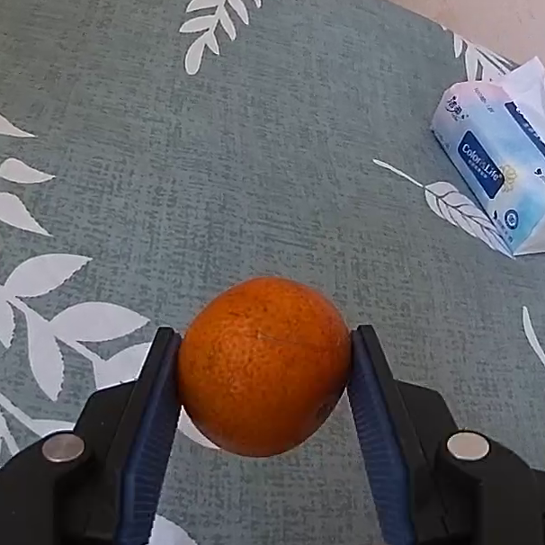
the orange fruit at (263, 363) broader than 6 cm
No.
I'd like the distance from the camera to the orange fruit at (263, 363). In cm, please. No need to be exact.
10 cm, roughly.
